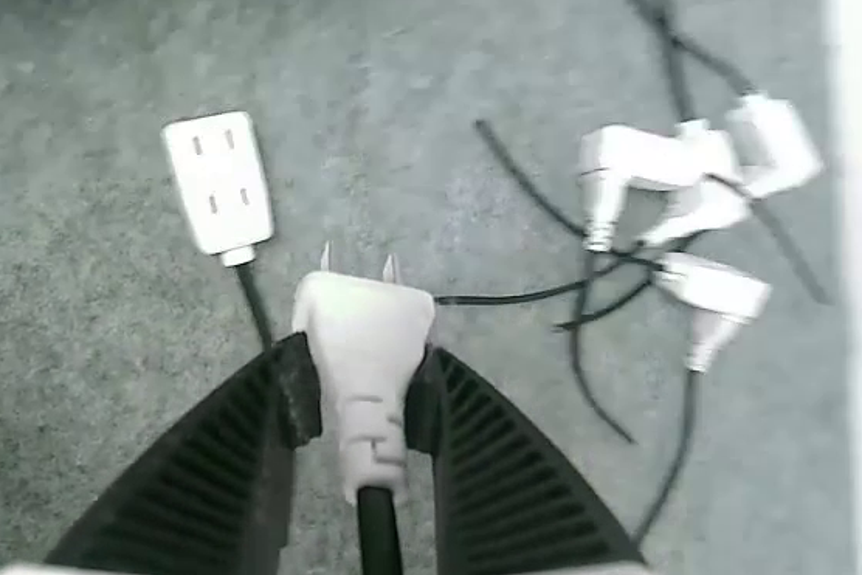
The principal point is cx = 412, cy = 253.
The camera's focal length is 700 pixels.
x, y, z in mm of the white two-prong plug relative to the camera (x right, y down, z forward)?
[-9, 17, 127]
